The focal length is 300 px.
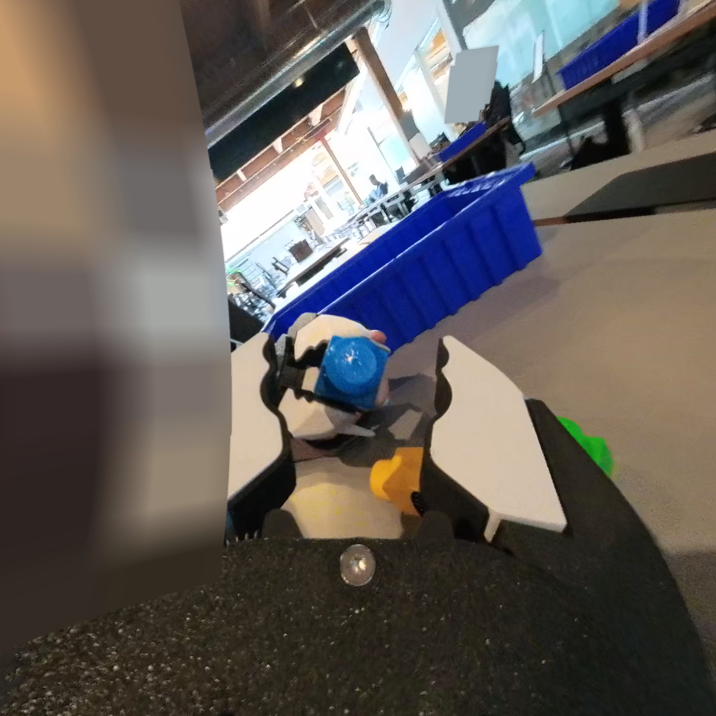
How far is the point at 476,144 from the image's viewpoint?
8.890 feet

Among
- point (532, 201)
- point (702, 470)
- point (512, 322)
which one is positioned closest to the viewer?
point (702, 470)

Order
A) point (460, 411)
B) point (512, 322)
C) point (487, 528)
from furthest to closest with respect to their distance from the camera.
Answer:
point (512, 322) → point (460, 411) → point (487, 528)

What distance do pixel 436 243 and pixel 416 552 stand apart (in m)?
0.342

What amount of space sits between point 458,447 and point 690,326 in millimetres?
217

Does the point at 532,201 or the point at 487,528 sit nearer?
the point at 487,528

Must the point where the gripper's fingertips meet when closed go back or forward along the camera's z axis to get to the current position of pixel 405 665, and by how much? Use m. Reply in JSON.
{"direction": "back", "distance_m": 0.104}

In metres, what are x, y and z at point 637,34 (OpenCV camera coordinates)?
(1.233, -1.426, 1.324)

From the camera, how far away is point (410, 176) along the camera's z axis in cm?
366.0

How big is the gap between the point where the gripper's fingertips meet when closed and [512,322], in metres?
0.220

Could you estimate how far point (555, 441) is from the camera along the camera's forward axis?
0.075 metres

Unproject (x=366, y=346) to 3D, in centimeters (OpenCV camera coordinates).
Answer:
(0.4, -0.5, 13.7)

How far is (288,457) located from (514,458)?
5.3 centimetres

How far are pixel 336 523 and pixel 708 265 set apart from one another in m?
0.328

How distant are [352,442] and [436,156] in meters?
3.771

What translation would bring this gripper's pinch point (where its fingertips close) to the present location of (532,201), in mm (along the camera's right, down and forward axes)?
(313, -269, 393)

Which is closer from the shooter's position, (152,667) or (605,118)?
(152,667)

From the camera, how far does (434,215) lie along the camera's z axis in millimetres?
558

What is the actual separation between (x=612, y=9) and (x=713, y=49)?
127.25 inches

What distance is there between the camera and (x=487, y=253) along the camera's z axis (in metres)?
0.354

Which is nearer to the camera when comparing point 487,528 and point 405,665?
point 405,665

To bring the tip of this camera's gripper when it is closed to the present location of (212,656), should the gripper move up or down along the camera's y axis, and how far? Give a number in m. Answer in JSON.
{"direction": "down", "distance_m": 0.049}

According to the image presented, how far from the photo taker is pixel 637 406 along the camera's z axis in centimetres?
16.8

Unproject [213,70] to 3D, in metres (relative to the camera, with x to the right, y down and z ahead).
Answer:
(-1.835, -3.639, 3.804)

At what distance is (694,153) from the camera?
13.25 inches

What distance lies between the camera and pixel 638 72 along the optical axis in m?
1.273

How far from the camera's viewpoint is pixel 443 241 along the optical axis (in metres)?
0.340
